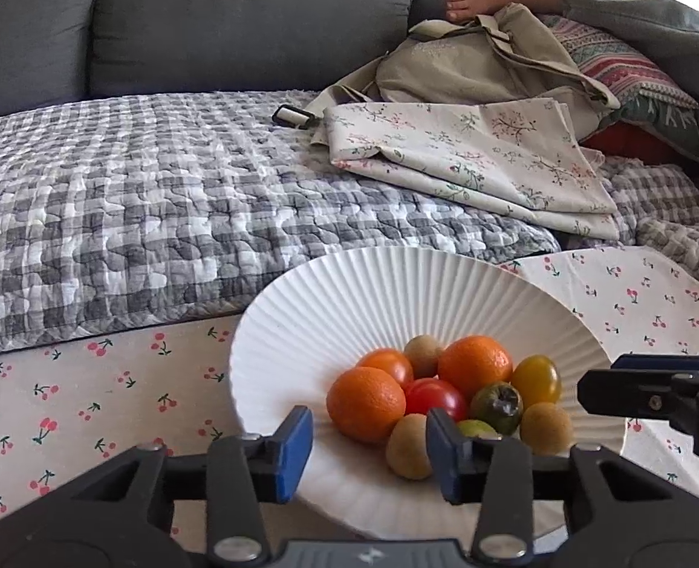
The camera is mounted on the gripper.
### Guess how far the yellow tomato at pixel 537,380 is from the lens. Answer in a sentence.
The camera is separated from the yellow tomato at pixel 537,380 by 0.221 m.

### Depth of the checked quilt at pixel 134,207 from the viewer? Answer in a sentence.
Relative to the camera, the checked quilt at pixel 134,207 sits at a depth of 0.300 m.

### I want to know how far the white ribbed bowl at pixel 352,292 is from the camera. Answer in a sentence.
The distance from the camera to the white ribbed bowl at pixel 352,292 is 0.292 m.

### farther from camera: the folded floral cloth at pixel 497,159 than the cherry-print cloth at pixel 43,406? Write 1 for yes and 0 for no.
1

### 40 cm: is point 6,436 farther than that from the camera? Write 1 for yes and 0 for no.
0

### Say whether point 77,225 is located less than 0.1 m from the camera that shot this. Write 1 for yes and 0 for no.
0

